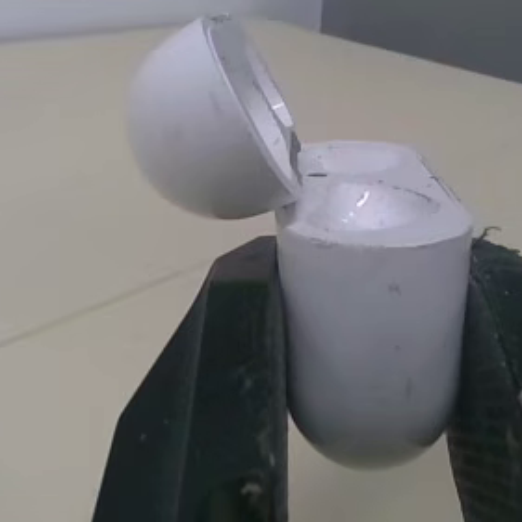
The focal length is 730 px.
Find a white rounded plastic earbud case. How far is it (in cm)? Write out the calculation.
Location: (374, 234)
Edge pixels: (200, 20), (446, 423)
Apparent size = √((446 − 200)² + (423 − 20)²) = 472 px
Actual size ≈ 4.9 cm
Distance from the camera = focal length × actual size ÷ apparent size = 730 × 4.9 ÷ 472 = 7.6 cm
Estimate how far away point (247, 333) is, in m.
0.068
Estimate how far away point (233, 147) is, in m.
0.076
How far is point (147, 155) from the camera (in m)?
0.078
